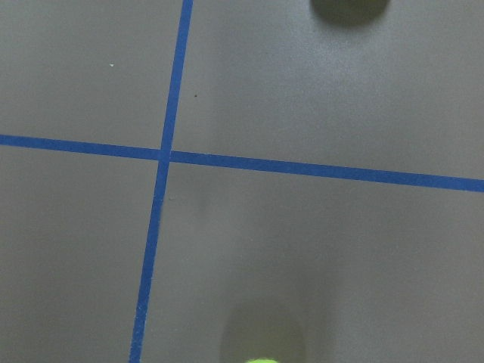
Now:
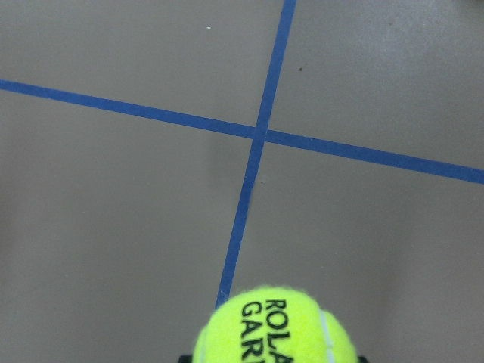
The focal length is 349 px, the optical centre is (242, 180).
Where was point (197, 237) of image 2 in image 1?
[112, 259]
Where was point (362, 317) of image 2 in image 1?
[270, 313]
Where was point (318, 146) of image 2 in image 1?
[216, 161]
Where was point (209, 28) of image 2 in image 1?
[112, 65]
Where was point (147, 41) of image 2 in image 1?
[54, 80]
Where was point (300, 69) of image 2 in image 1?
[195, 95]
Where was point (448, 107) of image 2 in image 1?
[320, 119]
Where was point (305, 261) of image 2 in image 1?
[214, 267]
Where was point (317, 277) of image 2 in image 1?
[227, 281]
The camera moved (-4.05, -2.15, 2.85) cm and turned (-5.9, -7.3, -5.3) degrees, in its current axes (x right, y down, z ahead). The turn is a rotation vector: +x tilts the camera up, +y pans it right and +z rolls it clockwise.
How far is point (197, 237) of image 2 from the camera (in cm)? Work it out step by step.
Same point in image 1: (112, 259)
Lens distortion: small
Corrected for the turn = (112, 259) rotated by (5.9, 7.3, 5.3) degrees = (157, 210)
Disparity in x = 157 - 197 = -40 px
Pixels from centre = 157 - 242 = -85 px
Depth = (focal length * move right - pixels from centre * move ahead) / disparity = (349 * (-4.05) - (-85) * 2.85) / (-40) = (-1413.45 - (-242.25)) / (-40) = -1171.2 / (-40) = 29.3 cm
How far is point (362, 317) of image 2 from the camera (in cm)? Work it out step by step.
Same point in image 1: (270, 313)
Lens distortion: small
Corrected for the turn = (270, 313) rotated by (5.9, 7.3, 5.3) degrees = (303, 279)
Disparity in x = 303 - 362 = -59 px
Pixels from centre = 303 - 242 = 61 px
Depth = (focal length * move right - pixels from centre * move ahead) / disparity = (349 * (-4.05) - 61 * 2.85) / (-59) = (-1413.45 - 173.85) / (-59) = -1587.3 / (-59) = 26.9 cm
